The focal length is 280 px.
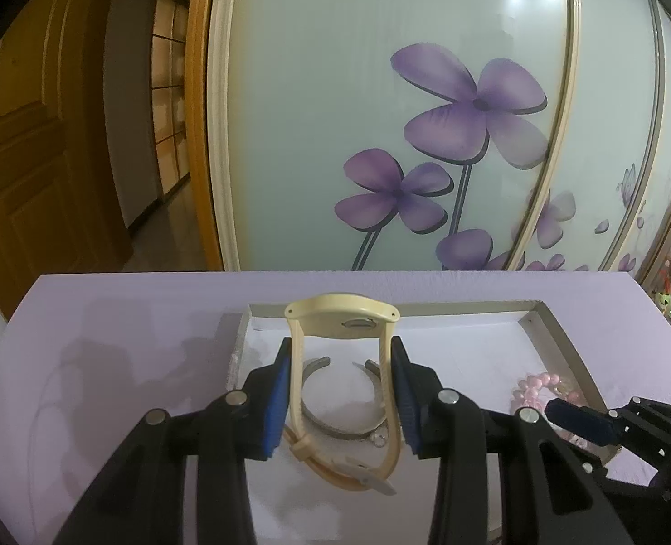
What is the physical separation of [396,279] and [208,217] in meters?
0.446

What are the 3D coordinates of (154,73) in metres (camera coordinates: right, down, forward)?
(-1.508, -1.650, 1.474)

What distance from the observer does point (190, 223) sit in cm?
193.9

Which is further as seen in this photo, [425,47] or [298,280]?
[425,47]

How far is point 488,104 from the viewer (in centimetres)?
46.7

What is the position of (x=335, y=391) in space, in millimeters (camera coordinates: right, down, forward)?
(0, 84, 185)

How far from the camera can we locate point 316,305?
10.8 centimetres

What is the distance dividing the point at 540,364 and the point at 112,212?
74.41 inches

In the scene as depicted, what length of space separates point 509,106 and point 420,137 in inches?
9.96

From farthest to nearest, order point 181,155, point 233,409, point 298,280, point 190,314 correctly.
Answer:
point 181,155 → point 298,280 → point 190,314 → point 233,409

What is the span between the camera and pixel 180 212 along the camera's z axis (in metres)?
2.076

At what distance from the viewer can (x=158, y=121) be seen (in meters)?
1.783

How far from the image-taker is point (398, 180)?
1.897 feet

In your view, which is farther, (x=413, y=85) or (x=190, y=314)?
(x=413, y=85)

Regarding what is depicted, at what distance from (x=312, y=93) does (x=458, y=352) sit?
49.2cm

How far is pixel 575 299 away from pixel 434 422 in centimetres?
38.7

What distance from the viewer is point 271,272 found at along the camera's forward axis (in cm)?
28.8

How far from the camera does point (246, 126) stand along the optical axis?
1.545 ft

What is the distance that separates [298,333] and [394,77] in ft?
1.752

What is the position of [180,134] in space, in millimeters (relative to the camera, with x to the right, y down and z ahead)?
(-1626, -1443, 2325)

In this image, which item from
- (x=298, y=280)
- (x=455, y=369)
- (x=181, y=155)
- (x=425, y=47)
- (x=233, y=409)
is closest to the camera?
(x=233, y=409)

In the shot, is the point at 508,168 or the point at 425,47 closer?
the point at 425,47

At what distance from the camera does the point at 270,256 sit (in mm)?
669
